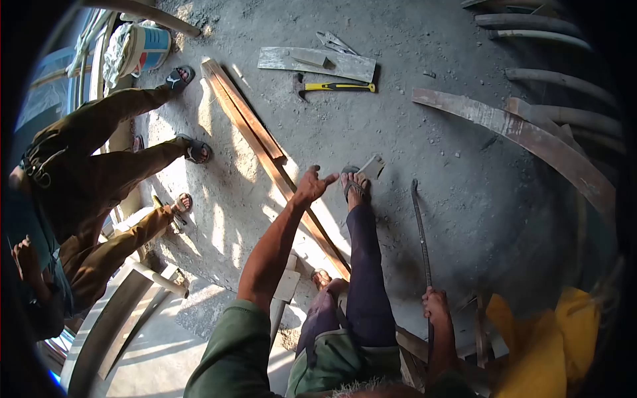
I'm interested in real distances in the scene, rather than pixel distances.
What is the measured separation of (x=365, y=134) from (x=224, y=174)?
2.323ft

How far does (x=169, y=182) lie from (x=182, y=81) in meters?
0.636

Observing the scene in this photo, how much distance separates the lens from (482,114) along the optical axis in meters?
0.348

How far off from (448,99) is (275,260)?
0.640 m

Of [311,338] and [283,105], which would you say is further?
[283,105]

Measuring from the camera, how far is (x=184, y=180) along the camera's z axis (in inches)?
40.02

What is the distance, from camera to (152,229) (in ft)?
2.862

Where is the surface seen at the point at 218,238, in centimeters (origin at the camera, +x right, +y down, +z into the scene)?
(-64.3, 19.6, 118.6)

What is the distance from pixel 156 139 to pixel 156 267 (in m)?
1.225

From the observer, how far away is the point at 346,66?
0.618 metres

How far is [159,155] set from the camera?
24.70 inches

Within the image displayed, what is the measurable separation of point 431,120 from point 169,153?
1119 mm

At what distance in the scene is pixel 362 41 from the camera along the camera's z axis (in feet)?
1.917

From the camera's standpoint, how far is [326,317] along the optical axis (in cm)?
59.0

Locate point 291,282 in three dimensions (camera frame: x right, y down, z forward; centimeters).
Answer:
(-14.0, 38.4, 99.2)

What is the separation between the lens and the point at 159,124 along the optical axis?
0.853 m

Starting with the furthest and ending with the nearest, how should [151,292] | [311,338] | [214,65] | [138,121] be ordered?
[151,292] > [138,121] > [214,65] > [311,338]

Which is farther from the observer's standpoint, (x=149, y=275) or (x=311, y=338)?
(x=149, y=275)

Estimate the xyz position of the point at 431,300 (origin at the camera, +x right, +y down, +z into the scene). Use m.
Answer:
(0.302, 0.251, 0.447)

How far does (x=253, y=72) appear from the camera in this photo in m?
0.699

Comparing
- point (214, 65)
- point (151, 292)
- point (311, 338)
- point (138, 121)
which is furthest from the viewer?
point (151, 292)

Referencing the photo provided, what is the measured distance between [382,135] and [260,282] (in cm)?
71.2
